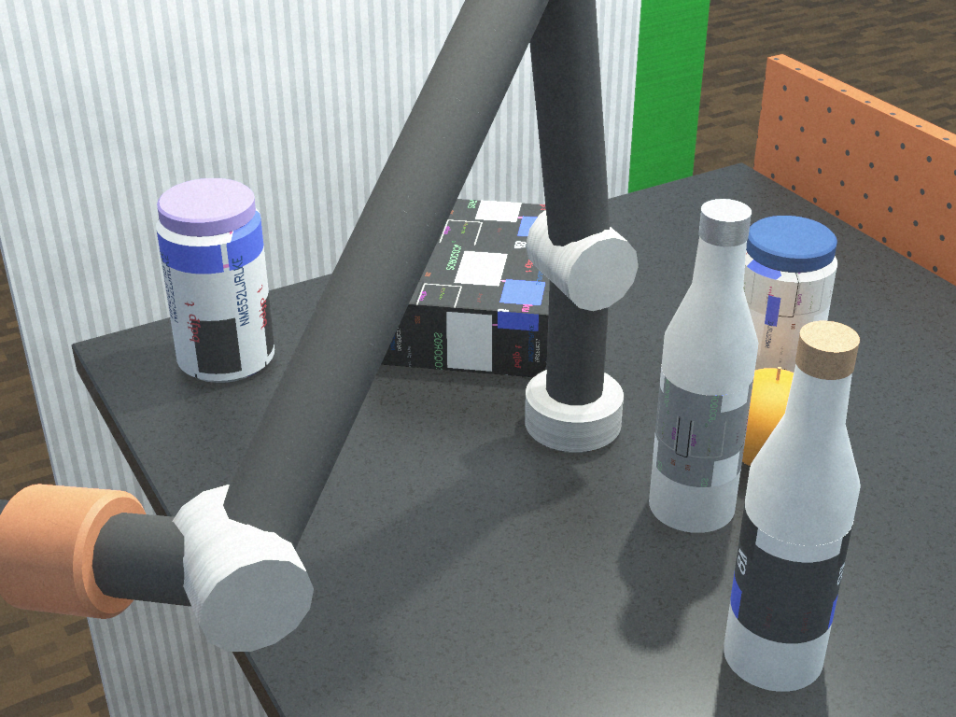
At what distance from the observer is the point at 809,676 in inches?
30.09

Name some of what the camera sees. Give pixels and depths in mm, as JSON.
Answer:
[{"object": "bottle", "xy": [706, 381], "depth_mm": 814}]

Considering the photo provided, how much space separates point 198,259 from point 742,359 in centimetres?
41.3

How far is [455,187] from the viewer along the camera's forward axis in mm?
689

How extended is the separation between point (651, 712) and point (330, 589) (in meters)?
0.221

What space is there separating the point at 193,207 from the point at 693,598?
1.518 feet

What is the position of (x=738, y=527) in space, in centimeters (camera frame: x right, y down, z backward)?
(17.9, 11.7, -88.7)

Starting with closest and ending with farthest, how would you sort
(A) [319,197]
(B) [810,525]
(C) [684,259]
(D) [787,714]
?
1. (B) [810,525]
2. (D) [787,714]
3. (C) [684,259]
4. (A) [319,197]

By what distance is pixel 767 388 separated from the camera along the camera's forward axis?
0.907 meters

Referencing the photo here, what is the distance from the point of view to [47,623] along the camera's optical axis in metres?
1.984

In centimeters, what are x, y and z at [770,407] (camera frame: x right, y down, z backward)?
(20.4, 3.4, -89.8)

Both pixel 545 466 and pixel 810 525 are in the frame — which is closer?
pixel 810 525

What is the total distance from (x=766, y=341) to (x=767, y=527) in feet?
0.943

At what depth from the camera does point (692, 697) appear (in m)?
0.761

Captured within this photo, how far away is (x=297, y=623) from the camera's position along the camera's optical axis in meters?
0.627

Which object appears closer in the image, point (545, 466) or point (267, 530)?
point (267, 530)

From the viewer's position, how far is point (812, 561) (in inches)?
27.86

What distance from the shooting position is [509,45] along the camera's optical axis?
2.325 feet
